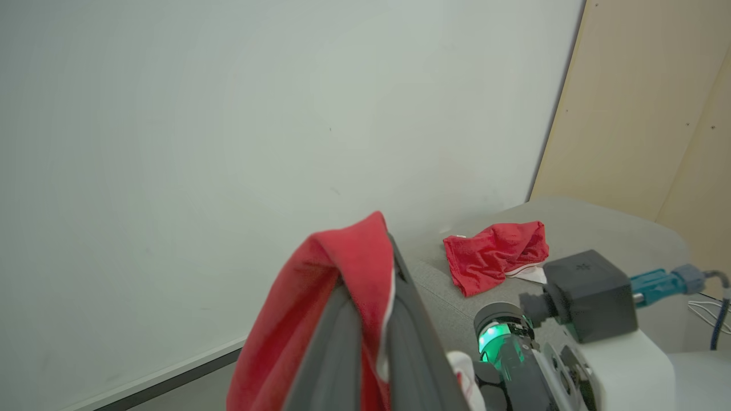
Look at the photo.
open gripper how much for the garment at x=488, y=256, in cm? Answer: 11.6
